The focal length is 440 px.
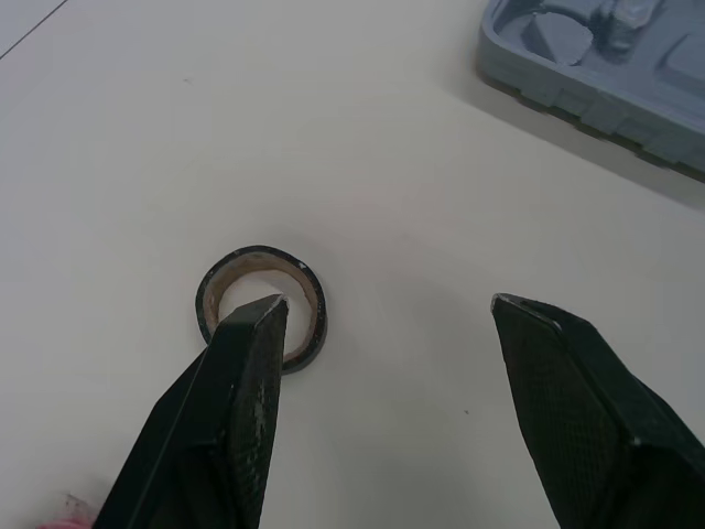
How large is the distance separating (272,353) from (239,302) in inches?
2.73

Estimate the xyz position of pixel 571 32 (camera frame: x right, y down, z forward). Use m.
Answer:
(0.092, -0.097, 0.180)

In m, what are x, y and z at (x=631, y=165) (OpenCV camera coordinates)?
(0.113, -0.040, 0.173)

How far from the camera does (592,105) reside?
6.34 inches

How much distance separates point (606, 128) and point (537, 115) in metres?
0.028

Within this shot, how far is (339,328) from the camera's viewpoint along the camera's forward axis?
0.486ft

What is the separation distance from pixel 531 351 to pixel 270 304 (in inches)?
2.11

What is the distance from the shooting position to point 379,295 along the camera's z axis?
152 millimetres

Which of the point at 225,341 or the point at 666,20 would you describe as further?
the point at 666,20

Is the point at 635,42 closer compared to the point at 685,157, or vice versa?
the point at 685,157

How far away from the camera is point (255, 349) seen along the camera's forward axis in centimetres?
7.4

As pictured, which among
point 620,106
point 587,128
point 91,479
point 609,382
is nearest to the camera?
point 609,382

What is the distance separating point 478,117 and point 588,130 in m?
0.046

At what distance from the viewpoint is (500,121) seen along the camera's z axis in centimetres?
18.0

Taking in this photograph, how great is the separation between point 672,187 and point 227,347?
18.3 centimetres

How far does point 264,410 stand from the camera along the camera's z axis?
0.079m

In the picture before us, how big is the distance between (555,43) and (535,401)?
16.2 centimetres

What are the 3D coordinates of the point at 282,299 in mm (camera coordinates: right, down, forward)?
(-17, 8, 105)

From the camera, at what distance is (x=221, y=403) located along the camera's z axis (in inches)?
2.45

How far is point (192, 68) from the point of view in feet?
0.640

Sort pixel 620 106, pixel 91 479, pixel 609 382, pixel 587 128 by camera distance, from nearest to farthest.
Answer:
pixel 609 382
pixel 91 479
pixel 620 106
pixel 587 128

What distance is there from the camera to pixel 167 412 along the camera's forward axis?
0.211 ft

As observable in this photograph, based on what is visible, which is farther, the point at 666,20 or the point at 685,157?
the point at 666,20
